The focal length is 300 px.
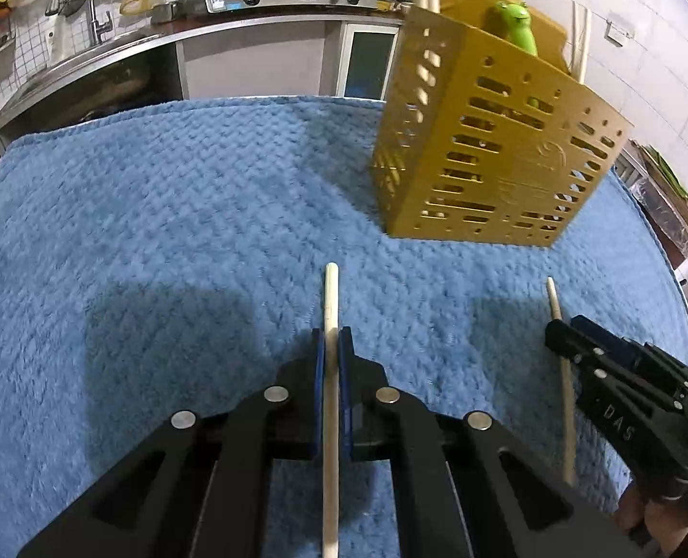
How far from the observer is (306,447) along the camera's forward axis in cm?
6.3

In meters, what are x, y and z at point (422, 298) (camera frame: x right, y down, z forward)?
(0.043, 0.011, 0.159)

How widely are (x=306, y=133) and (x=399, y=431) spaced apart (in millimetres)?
232

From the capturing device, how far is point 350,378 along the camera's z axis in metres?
0.088

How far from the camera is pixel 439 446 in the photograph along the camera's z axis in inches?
2.28

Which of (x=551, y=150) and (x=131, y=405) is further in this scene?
(x=551, y=150)

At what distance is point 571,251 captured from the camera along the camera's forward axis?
8.31 inches

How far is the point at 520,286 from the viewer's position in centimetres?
17.6

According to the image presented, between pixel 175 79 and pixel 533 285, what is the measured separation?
3.070 feet

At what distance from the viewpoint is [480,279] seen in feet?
0.569

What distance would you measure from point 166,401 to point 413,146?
17.1 cm

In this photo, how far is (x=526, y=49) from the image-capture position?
0.376ft

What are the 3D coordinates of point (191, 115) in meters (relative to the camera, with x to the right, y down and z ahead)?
(-0.146, -0.157, 0.227)

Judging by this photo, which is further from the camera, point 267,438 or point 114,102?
point 114,102

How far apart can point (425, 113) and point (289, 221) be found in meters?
0.099

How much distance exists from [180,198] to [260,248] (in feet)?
0.237

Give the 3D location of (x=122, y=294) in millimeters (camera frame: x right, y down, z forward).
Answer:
(-120, 10, 129)

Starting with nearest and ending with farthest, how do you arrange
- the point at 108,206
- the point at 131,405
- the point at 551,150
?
the point at 131,405, the point at 551,150, the point at 108,206

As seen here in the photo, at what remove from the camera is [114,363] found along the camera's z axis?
0.109 meters

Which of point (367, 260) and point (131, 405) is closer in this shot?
point (131, 405)

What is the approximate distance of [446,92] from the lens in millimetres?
101

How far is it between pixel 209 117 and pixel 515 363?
0.310 metres

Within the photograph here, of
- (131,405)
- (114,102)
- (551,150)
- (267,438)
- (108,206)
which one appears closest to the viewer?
(267,438)
